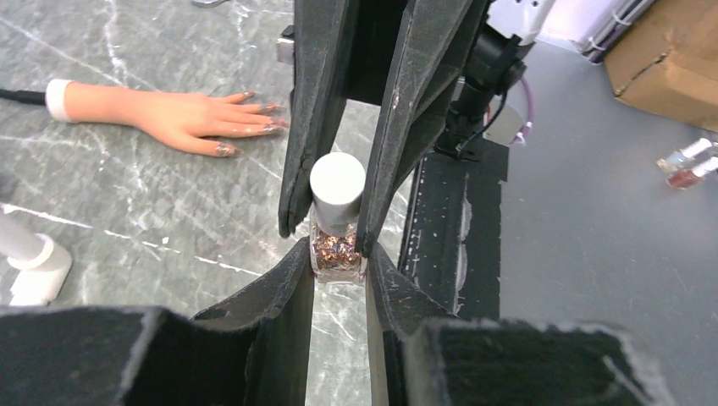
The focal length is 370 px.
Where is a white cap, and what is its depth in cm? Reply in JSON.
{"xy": [337, 175], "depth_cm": 9.7}
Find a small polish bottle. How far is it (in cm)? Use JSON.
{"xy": [687, 178], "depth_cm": 55.5}
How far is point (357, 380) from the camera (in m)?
0.362
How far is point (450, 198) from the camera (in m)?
0.484
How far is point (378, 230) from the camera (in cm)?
10.0
